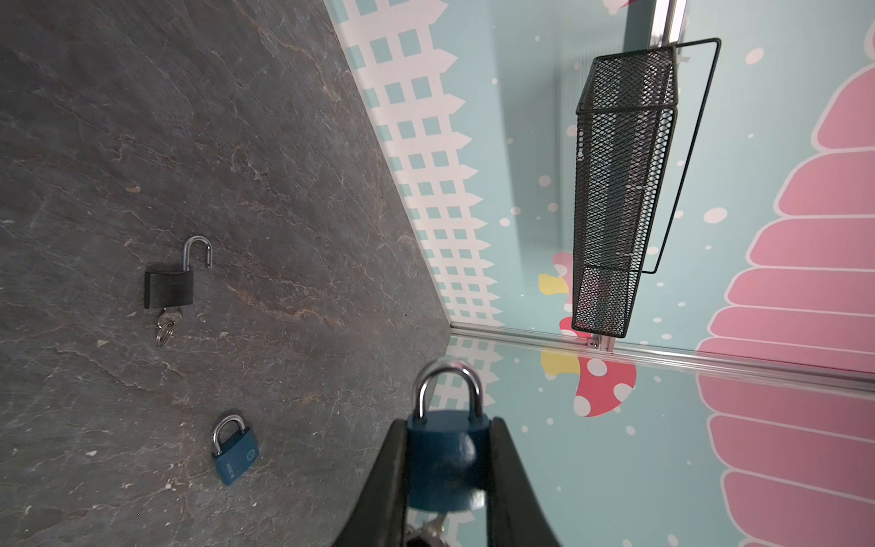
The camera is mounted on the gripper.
### If the image is turned a quarter turn counterclockwise, does the black padlock at column 168, row 287 end up lower or higher than the silver shackle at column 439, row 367?
Lower.

### Would a camera move just long enough to touch the silver shackle be too short to touch the blue padlock at column 235, row 456?
Yes.

### In the camera image, the black padlock at column 168, row 287 is absent from which side of the silver shackle: left or right?
Right.

